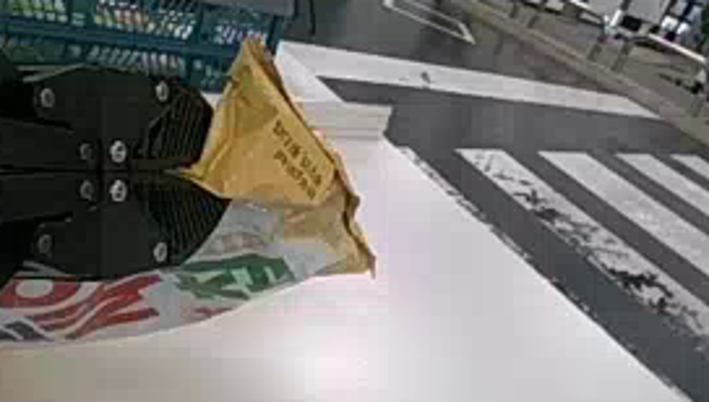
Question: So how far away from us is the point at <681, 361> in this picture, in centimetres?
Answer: Close to 192.0 centimetres.

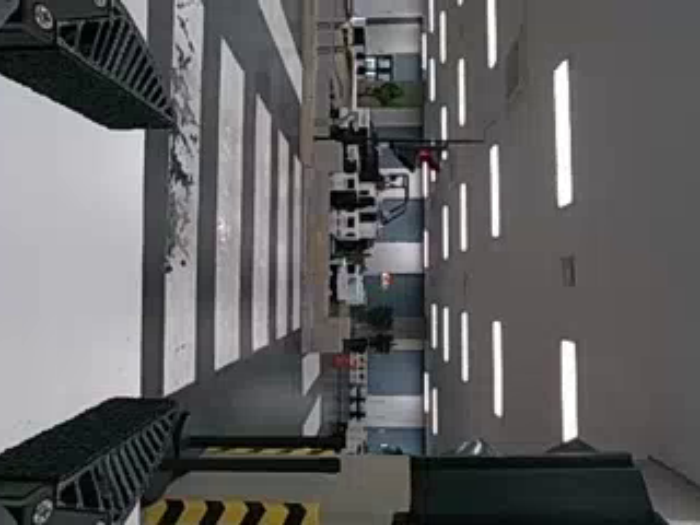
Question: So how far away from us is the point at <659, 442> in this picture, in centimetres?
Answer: Close to 272.8 centimetres.

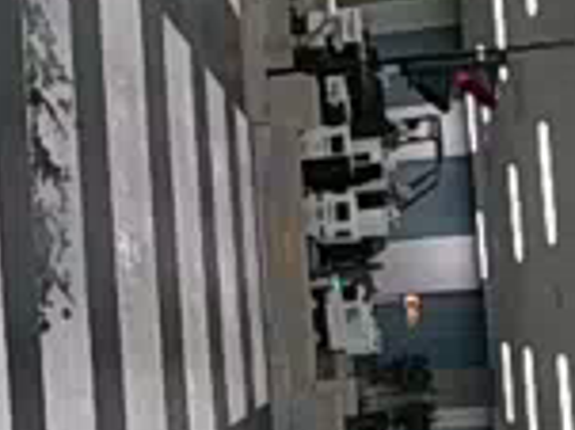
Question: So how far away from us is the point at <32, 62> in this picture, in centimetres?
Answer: Close to 265.3 centimetres.

